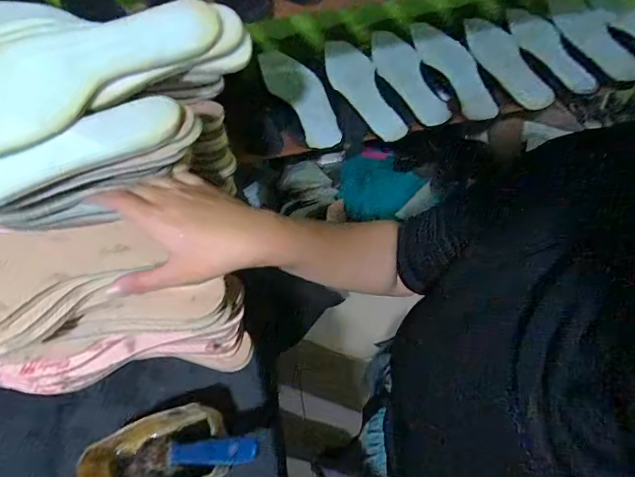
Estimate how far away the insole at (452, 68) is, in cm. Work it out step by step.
Endpoints: (420, 23), (492, 118)
Real size ≈ 22.6 cm
Apparent size = √((492 − 420)² + (118 − 23)²) = 119 px
Focal length ≈ 400 px
Depth = focal length × real size ÷ apparent size = 400 × 22.6 ÷ 119 = 76.0 cm
